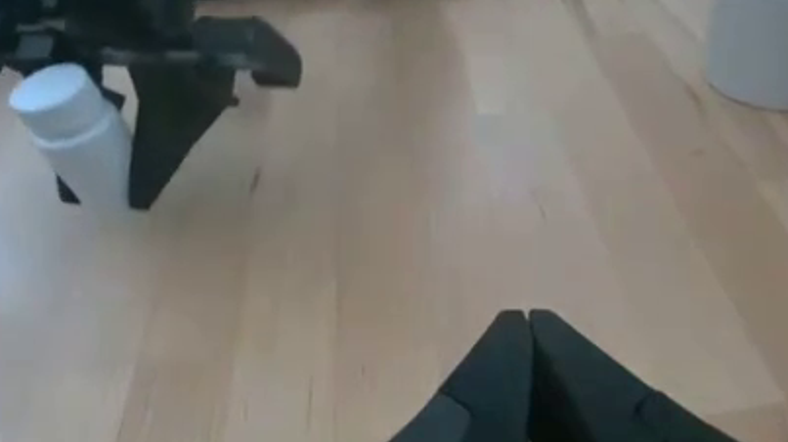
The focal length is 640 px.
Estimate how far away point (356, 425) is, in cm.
26.4
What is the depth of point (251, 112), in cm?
44.0
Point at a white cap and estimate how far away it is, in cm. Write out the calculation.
Pixel: (61, 104)
Opposite edges: (29, 126), (88, 78)
Apparent span = sqrt((88 - 29)^2 + (126 - 78)^2) = 76 px
Actual span: about 3.4 cm
Distance from the camera = focal length * actual span / apparent span = 640 * 3.4 / 76 = 28.6 cm
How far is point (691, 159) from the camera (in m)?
0.372
